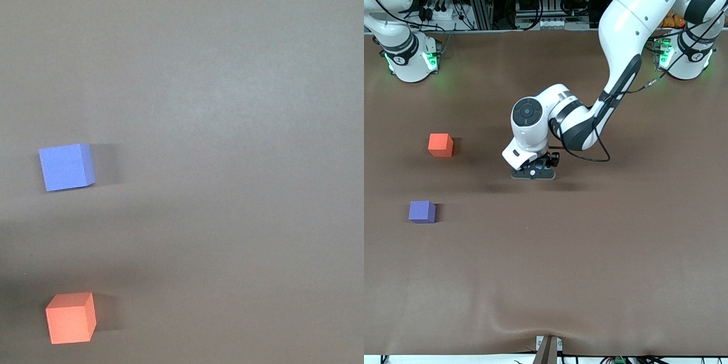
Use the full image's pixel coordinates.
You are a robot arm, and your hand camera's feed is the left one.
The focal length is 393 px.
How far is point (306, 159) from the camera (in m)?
0.60
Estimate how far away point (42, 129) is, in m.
0.60
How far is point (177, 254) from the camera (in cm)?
64.3
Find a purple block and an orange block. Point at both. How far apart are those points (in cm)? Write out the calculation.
Purple block: pixel (67, 166), depth: about 55.4 cm
Orange block: pixel (70, 316), depth: about 61.0 cm
Gap in the image plane: about 22.6 cm
Depth gap = 61.0 - 55.4 = 5.6 cm
Straight-line distance = sqrt(gap in the image plane^2 + depth gap^2) = sqrt(22.6^2 + 5.6^2) = 23.3 cm
